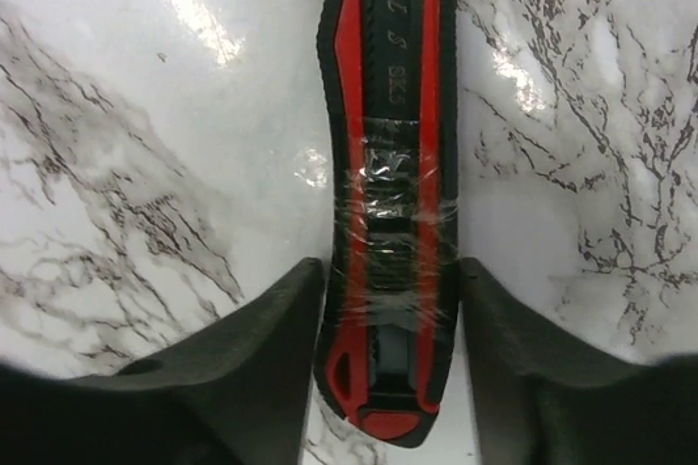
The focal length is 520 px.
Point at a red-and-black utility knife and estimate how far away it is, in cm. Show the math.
Location: (385, 37)
Opposite edges: (334, 165), (456, 166)
Size in pixels = sqrt((456 - 334)^2 + (166 - 165)^2) = 122 px
Real size: about 3.0 cm
Distance = focal length * real size / size in pixels = 520 * 3.0 / 122 = 12.8 cm
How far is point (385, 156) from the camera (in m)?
0.125
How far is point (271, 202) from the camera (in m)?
0.150
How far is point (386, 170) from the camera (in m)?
0.126
